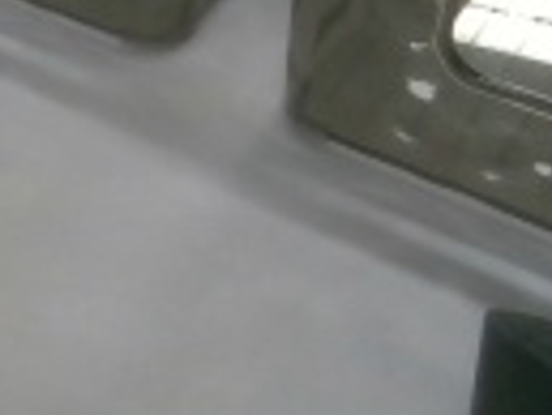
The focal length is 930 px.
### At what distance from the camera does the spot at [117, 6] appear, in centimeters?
22.8

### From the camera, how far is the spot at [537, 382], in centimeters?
9.0

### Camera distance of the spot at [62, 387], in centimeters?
17.5

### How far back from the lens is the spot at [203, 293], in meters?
0.191

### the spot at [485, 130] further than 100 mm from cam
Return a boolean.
true

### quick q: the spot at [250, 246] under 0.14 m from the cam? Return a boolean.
false

